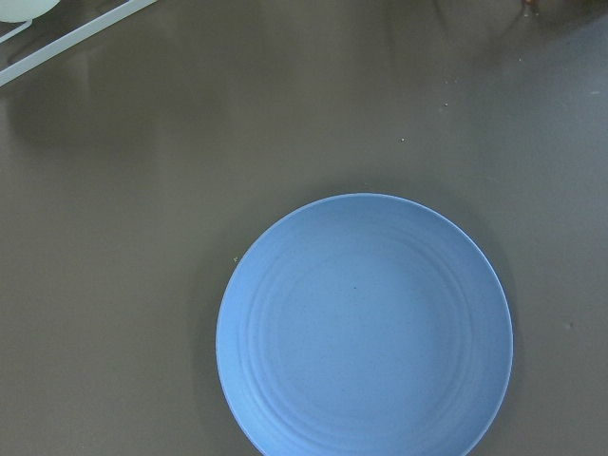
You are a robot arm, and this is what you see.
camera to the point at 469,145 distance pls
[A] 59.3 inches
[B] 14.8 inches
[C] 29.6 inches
[B] 14.8 inches

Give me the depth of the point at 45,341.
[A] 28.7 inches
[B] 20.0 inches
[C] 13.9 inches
[C] 13.9 inches

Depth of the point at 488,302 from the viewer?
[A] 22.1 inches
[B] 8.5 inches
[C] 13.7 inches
[C] 13.7 inches

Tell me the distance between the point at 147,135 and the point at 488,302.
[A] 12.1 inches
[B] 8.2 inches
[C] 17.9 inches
[A] 12.1 inches

